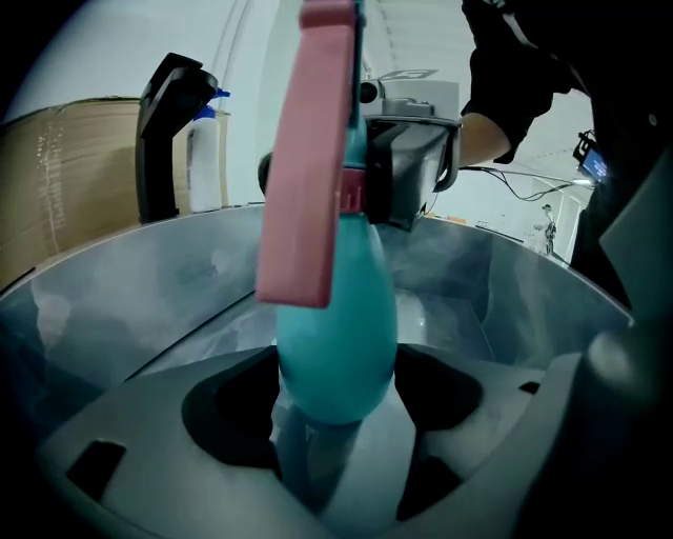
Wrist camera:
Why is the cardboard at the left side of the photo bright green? The cardboard is not green; it is brown.
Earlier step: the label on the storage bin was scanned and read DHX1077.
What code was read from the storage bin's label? The storage bin's label read DHX1077.
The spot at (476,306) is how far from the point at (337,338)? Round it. about 0.28 m
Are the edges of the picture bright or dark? Dark, especially at the corners.
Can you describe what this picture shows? A wide-angle view from a gripper shows a teal object with a pinkish-red part held between dark fingertips, with cardboard, a white bottle with a blue top and a person's gloved hand behind it.
